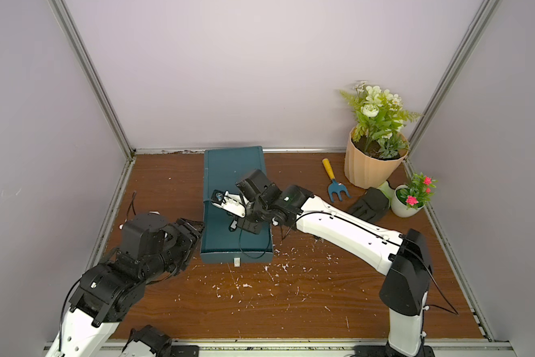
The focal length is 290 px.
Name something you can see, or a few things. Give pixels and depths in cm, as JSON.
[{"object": "large peach pot plant", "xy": [377, 143], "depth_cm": 103.1}, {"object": "small white pot pink flowers", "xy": [407, 200], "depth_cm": 93.0}, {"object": "yellow blue garden fork", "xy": [334, 187], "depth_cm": 110.6}]
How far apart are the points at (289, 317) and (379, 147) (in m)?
0.640
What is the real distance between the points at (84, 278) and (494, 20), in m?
1.181
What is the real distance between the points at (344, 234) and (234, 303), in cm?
47.7
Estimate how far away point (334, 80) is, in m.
0.985
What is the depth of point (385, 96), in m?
0.934
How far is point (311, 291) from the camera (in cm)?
86.5
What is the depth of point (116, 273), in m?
0.458
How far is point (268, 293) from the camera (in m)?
0.861
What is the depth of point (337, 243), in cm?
54.1
